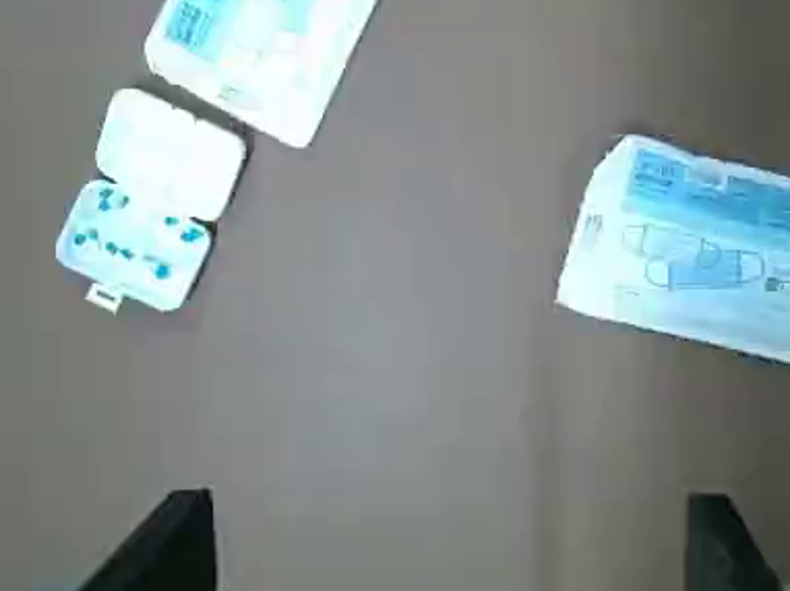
For someone facing the lens head-on, which arm, left or right, would have to reach across their body to touch the lid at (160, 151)?
left
If the image were rotated 180 degrees, which side would the lid be on, left or right?
right
